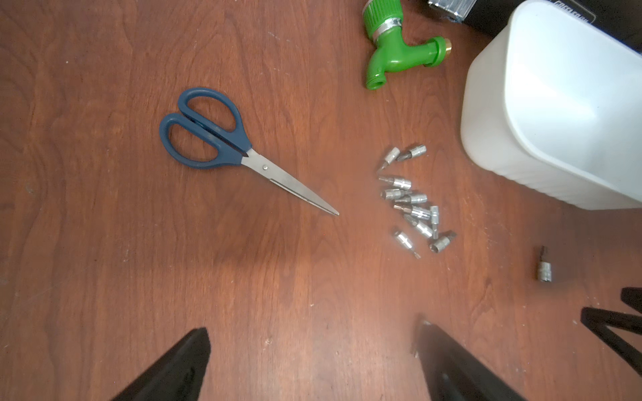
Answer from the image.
[request] Which way should the gripper drift, right or left, to steer clear of the white storage box @ column 551, row 114?
(a) left
(b) right
[reply] a
[request] Would rotating the camera to the right push the white storage box @ column 551, row 114 further from the centre of view?
(a) no
(b) yes
[reply] a
